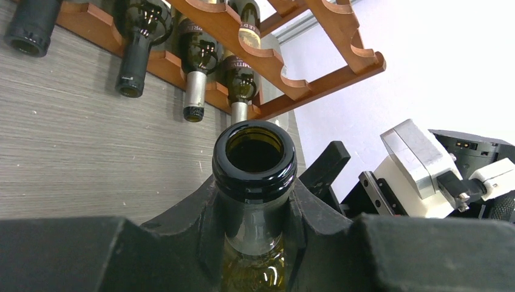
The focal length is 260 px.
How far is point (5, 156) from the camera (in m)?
0.220
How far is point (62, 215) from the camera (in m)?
0.240
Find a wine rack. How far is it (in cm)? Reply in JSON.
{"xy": [82, 18], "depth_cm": 28.0}
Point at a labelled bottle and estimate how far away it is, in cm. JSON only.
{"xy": [201, 50], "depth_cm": 38.2}
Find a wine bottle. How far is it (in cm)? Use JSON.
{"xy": [144, 16], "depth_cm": 31.5}
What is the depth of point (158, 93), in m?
0.373
